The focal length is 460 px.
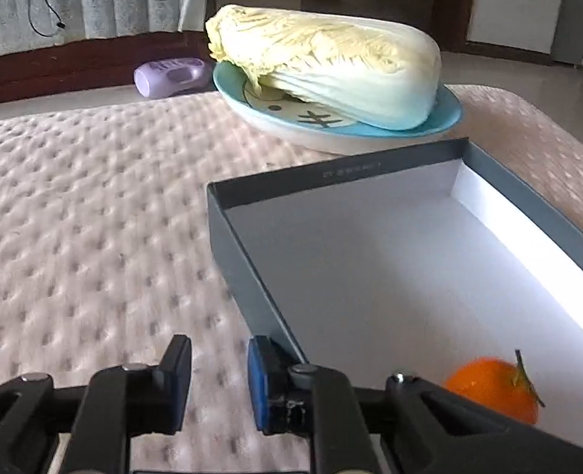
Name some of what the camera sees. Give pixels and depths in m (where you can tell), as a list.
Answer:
- blue plate (442, 116): 0.343 m
- cabbage (326, 62): 0.322 m
- tray (241, 247): 0.177 m
- stemmed orange (491, 398)

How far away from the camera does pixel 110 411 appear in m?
0.079

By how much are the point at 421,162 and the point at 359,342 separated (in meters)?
0.124

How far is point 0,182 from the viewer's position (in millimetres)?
266

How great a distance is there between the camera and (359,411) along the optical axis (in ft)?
0.282

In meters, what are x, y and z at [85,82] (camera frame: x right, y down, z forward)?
(-0.725, -0.564, 1.450)

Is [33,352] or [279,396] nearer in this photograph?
[279,396]

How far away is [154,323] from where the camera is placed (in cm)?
19.7

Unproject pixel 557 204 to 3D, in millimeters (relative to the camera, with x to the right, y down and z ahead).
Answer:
(209, -25, 312)

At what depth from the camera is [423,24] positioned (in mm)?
2664

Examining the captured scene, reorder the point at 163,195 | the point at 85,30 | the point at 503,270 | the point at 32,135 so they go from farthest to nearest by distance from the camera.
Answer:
the point at 85,30
the point at 32,135
the point at 163,195
the point at 503,270

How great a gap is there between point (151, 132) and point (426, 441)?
0.305 metres

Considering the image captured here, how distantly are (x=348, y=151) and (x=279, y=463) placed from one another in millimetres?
213

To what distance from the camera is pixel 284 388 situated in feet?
0.365

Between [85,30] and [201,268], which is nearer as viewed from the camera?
[201,268]

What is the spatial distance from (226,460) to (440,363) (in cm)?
10.3

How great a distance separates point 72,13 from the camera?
128.0 cm

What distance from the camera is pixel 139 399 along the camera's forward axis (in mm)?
99
